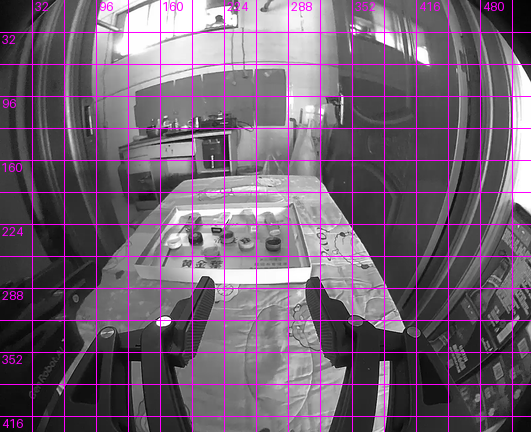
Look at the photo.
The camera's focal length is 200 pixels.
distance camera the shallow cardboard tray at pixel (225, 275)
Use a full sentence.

The shallow cardboard tray at pixel (225, 275) sits 30.7 centimeters from the camera.

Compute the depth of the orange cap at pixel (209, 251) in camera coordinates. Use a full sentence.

Measured from the camera, the orange cap at pixel (209, 251) is 36.7 centimeters away.

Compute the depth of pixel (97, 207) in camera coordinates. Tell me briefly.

The z-distance from the camera to pixel (97, 207) is 32.4 centimeters.

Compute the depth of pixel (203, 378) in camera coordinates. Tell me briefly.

The camera's distance to pixel (203, 378) comes out to 18.4 centimeters.

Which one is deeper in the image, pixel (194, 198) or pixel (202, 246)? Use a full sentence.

Of pixel (202, 246) and pixel (194, 198), the more remote from the camera is pixel (194, 198).

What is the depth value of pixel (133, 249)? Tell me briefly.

The camera is separated from pixel (133, 249) by 38.5 centimeters.

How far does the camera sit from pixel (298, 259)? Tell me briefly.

Pixel (298, 259) appears at a camera distance of 36.2 centimeters.

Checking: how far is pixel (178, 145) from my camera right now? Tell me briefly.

Looking through the camera, pixel (178, 145) is about 165.1 centimeters away.

